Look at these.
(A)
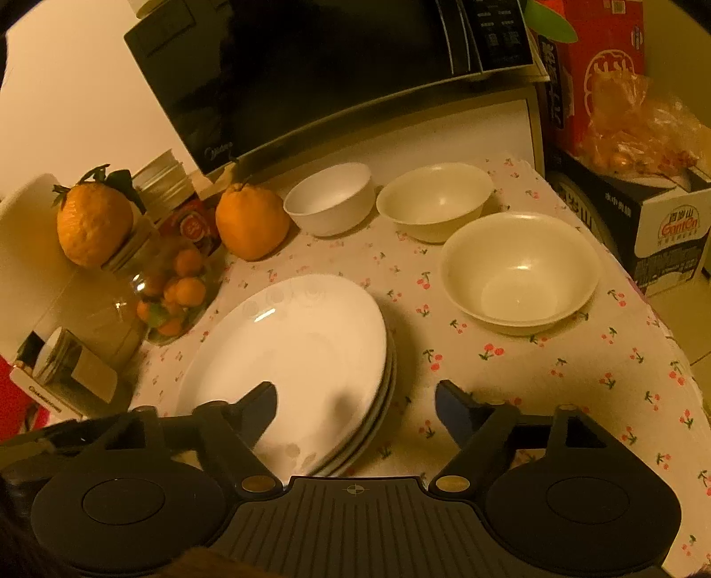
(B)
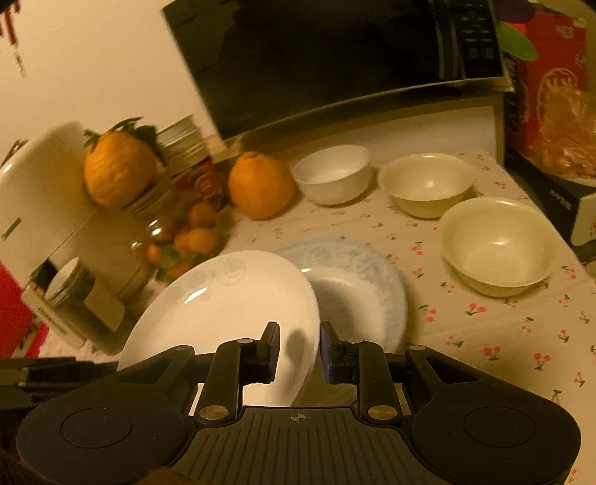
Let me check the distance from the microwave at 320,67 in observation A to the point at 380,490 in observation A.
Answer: 0.381 metres
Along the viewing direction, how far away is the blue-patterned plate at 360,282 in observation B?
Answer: 0.246 metres
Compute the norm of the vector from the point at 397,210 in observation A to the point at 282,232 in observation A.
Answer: 0.149 metres
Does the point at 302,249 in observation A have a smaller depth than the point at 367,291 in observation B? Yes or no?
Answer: no
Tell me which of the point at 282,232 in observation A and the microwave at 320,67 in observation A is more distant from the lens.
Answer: the point at 282,232 in observation A
